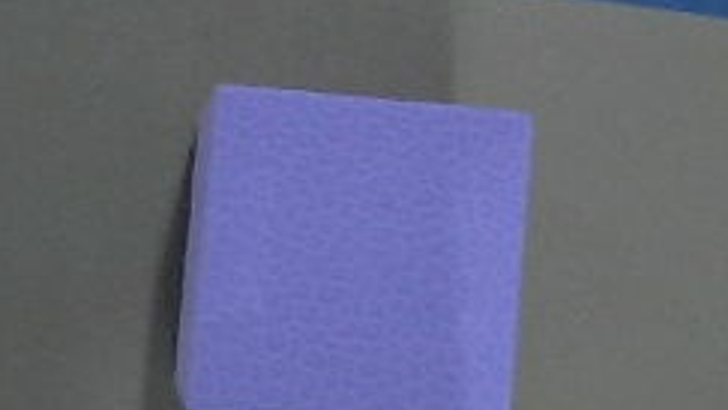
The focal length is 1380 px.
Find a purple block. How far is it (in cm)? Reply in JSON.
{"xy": [355, 252], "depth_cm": 25.9}
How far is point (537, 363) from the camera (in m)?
0.325
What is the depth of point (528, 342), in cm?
32.5
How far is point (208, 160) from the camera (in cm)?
26.0
